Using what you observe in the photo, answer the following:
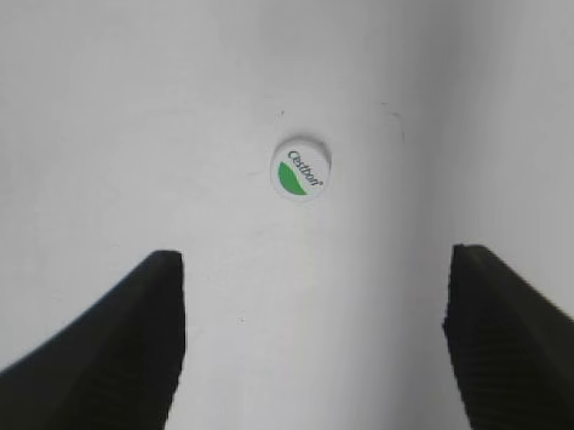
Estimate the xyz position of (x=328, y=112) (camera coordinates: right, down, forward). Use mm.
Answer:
(21, -52, 298)

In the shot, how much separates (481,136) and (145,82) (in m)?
0.172

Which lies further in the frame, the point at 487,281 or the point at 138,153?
the point at 138,153

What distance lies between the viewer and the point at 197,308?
13.20 inches

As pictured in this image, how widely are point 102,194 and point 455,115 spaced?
0.188m

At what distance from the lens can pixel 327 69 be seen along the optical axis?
29.2 cm

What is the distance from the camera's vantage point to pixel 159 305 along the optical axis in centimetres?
10.5

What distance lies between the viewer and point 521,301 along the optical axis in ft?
0.307

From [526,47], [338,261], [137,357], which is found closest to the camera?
[137,357]

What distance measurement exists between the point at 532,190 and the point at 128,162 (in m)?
0.210

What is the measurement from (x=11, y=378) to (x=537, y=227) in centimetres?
28.3

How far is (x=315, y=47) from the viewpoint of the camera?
0.289 m

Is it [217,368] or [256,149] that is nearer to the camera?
[256,149]

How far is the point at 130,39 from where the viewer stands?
0.965ft

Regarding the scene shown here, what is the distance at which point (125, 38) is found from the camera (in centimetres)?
29.4

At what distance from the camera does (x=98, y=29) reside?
29.4cm

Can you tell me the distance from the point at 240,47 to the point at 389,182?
0.102 meters

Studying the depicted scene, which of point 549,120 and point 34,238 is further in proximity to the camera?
point 34,238

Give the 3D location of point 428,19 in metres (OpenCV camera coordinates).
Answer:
(0.069, -0.095, 0.282)

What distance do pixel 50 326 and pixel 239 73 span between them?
175 mm

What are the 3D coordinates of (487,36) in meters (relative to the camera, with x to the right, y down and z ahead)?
(0.098, -0.087, 0.282)

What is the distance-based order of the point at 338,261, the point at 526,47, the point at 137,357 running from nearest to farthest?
the point at 137,357, the point at 526,47, the point at 338,261

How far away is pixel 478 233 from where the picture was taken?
31.2 centimetres
